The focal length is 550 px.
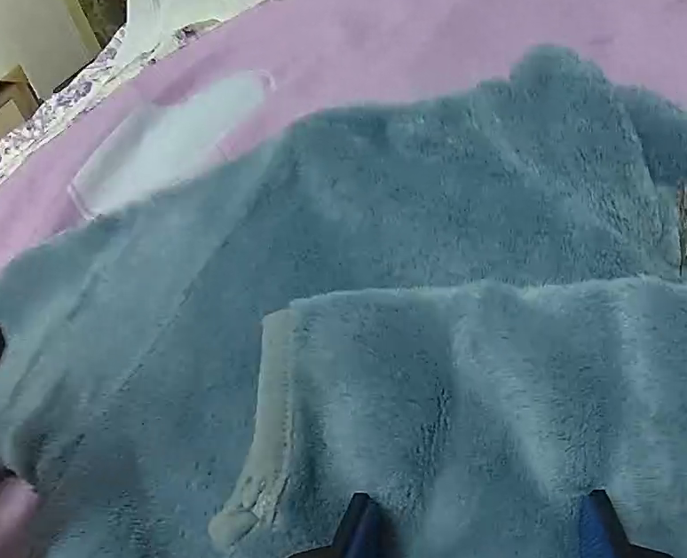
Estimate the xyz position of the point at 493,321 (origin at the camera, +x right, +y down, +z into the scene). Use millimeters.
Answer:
(35, 10, 122)

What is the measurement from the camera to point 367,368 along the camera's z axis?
125 mm

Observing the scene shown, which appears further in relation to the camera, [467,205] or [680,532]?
[467,205]

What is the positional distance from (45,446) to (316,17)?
43.8cm

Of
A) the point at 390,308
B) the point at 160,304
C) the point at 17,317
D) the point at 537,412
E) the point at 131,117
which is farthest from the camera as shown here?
the point at 131,117

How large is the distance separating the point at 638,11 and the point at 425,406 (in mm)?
314

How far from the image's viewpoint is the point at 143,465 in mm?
135

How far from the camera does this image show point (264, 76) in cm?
39.5

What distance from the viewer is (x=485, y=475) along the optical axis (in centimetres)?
10.3

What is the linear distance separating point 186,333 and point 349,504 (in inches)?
3.21

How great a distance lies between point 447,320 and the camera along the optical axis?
0.419ft

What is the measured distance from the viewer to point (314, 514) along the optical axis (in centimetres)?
10.8

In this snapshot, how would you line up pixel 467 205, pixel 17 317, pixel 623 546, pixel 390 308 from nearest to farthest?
pixel 623 546 → pixel 390 308 → pixel 467 205 → pixel 17 317

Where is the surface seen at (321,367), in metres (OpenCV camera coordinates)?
(-0.005, 0.021, 0.129)

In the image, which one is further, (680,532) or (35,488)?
(35,488)

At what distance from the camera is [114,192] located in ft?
1.104

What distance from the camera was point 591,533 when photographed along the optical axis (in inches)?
3.25

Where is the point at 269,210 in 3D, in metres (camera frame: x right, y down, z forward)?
(-0.025, -0.023, 0.181)

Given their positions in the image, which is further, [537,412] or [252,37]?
[252,37]

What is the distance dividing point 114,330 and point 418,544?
134 millimetres

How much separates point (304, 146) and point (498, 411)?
0.126 m

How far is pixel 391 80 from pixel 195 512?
0.839 ft

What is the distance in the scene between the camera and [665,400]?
0.313 feet
